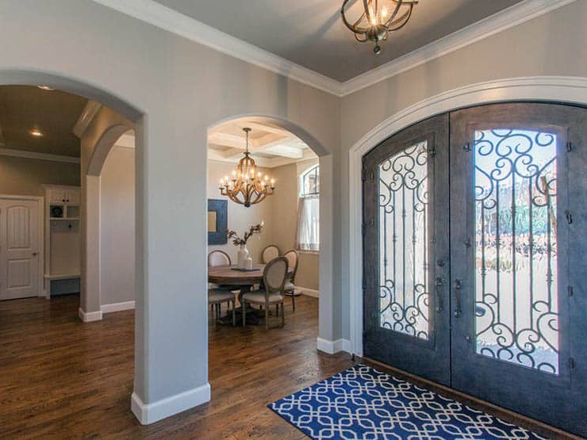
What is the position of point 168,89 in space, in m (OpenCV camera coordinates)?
(-0.99, -1.03, 2.56)

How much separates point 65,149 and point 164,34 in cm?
560

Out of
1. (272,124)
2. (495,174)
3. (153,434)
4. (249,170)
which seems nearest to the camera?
(153,434)

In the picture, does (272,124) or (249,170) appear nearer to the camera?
(272,124)

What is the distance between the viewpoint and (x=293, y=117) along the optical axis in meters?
3.41

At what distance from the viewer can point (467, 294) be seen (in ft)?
9.17

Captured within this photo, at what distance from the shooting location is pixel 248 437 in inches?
88.2

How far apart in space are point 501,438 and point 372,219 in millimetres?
2033

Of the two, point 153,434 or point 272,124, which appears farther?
point 272,124

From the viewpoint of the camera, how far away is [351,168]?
147 inches

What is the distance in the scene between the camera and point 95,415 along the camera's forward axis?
247 cm

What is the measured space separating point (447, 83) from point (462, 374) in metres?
2.53

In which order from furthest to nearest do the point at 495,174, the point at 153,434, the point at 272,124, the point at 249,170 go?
the point at 249,170 → the point at 272,124 → the point at 495,174 → the point at 153,434

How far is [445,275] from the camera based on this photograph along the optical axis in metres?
2.93

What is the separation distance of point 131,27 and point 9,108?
3.55 m

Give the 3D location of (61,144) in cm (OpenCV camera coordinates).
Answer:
(-459, -149, 637)

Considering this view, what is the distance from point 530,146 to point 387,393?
2.28 m

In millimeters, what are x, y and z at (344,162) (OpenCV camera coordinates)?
(593, -667, 3836)

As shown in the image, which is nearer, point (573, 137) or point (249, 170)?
point (573, 137)

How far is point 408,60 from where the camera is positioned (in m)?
3.21

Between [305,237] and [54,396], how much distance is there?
16.7 feet

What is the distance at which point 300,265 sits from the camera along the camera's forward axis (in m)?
7.34

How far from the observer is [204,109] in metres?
2.75
